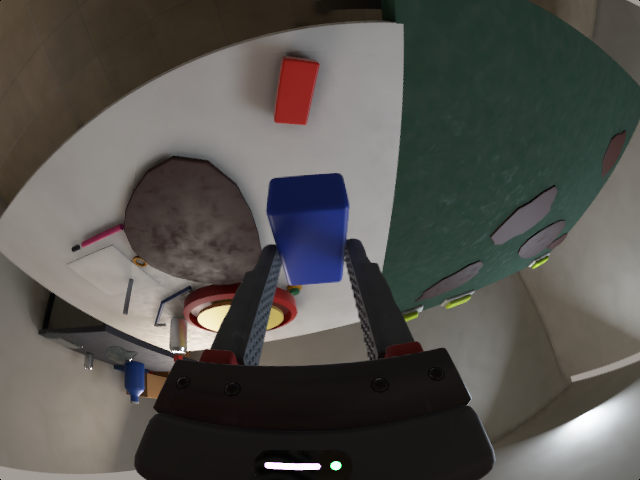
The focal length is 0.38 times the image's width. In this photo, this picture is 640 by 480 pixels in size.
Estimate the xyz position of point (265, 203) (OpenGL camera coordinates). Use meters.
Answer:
(-0.112, 0.075, -0.482)

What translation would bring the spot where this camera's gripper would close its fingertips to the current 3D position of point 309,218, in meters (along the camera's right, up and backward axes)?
(0.000, 0.020, 0.040)

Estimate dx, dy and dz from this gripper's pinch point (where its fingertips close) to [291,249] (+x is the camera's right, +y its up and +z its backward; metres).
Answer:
(-0.013, 0.003, 0.018)

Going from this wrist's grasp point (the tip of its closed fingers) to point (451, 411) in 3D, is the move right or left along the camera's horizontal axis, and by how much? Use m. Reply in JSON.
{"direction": "right", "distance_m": 0.035}

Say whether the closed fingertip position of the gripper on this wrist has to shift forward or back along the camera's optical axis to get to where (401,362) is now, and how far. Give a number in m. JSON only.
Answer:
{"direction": "back", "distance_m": 0.112}

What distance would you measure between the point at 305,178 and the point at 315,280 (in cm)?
8.4

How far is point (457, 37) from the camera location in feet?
0.819

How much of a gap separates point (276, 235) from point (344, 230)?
0.040 metres

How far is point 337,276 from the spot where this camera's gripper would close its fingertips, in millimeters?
31

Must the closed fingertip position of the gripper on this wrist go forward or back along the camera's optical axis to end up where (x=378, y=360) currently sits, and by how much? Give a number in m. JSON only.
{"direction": "back", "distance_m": 0.110}

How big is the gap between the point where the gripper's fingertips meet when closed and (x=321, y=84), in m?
0.280

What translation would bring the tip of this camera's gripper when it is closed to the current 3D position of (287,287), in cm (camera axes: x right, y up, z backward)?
(-10.2, -14.8, -61.3)

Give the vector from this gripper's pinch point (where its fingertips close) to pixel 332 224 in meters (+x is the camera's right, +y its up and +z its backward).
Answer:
(0.012, 0.017, 0.034)

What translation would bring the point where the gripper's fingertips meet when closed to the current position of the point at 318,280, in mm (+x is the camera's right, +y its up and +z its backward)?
(4, -23, -19)

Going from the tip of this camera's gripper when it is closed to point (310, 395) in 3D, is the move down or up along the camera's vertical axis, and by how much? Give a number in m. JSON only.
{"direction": "down", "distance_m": 0.028}

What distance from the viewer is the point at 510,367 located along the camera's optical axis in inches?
73.64

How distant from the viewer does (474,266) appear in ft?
3.376

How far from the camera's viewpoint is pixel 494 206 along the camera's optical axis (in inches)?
26.04

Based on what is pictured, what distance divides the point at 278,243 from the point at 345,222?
0.140 feet

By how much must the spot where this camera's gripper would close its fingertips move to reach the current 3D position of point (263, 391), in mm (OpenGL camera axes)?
(-9, -29, 118)
